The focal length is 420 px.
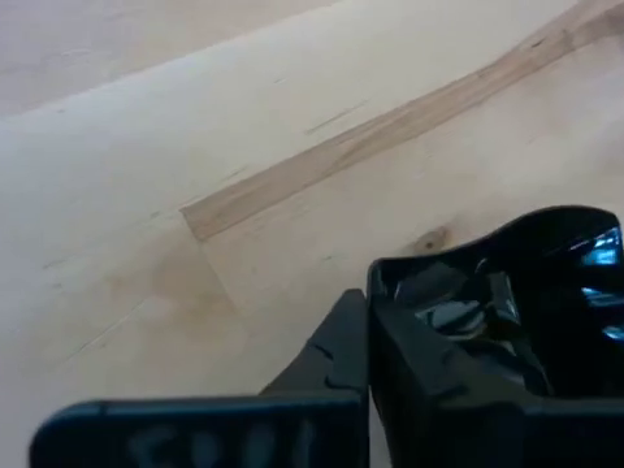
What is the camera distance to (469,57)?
0.521 feet

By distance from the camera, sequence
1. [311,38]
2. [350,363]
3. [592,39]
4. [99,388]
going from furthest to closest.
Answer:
[592,39]
[311,38]
[99,388]
[350,363]

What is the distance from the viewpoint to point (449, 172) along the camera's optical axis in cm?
14.9

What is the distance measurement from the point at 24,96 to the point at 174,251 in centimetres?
6.0

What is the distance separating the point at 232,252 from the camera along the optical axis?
128 millimetres

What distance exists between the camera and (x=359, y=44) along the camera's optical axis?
149 mm

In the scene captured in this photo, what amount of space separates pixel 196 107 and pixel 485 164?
103 mm

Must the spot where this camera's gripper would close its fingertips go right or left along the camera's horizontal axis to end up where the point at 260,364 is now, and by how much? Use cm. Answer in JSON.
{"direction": "left", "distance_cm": 3.1}

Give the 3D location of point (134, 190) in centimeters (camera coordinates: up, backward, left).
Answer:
(1.3, -12.4, 5.1)

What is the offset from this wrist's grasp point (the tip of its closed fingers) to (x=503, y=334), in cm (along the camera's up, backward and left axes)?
(-1.0, -1.3, -4.1)

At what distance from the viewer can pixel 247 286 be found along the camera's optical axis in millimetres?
127

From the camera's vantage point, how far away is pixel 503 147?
15.5 centimetres

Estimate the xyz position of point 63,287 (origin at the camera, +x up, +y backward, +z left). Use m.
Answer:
(-0.015, -0.116, 0.067)

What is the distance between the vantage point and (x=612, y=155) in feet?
0.549

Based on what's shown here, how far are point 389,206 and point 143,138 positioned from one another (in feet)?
0.261

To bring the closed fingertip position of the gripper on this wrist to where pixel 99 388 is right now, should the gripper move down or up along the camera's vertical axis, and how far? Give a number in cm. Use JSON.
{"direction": "down", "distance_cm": 2.1}

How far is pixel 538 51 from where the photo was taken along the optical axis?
167 millimetres

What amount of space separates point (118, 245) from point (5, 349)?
0.122 feet

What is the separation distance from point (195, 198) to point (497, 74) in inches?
4.85

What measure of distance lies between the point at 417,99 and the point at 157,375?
12.4 centimetres

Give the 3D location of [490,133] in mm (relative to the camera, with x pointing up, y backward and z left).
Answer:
(38, -155, -68)

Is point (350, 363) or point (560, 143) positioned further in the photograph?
point (560, 143)

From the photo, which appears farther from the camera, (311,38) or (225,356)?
(311,38)

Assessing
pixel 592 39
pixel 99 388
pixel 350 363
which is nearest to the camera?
pixel 350 363

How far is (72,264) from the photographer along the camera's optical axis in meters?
0.118

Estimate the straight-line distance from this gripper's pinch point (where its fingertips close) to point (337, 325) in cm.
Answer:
2.7

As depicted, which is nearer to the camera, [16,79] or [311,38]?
[16,79]
